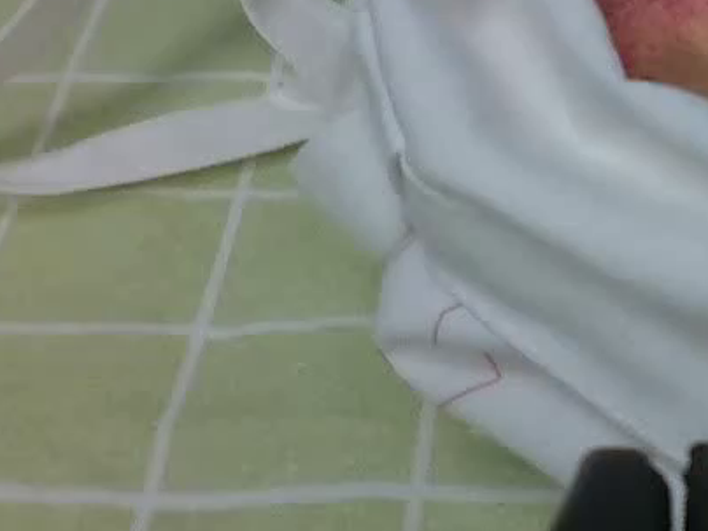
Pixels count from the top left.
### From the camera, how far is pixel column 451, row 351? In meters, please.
0.243 m from the camera.

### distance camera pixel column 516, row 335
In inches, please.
I'd estimate 9.0 in.

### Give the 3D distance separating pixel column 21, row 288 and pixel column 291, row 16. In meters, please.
Roughly 0.078 m in a straight line.

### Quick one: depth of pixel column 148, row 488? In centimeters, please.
It's roughly 29.8 cm from the lens.

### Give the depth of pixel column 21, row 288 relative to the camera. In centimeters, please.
The camera is 34.0 cm from pixel column 21, row 288.

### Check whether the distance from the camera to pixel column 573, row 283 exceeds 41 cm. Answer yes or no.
No

